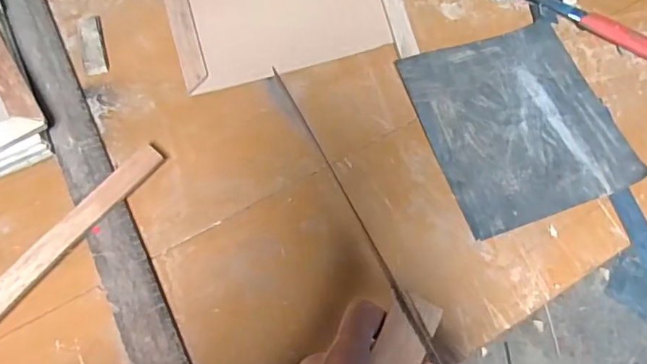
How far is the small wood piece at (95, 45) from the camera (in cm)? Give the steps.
Endpoints: (86, 17), (98, 75)
Physical size: about 7.7 cm
Size in the image = sqrt((98 - 86)^2 + (75 - 17)^2) = 59 px
Focal length: about 520 px
Distance from the camera = focal length * physical size / size in the image = 520 * 7.7 / 59 = 67.9 cm
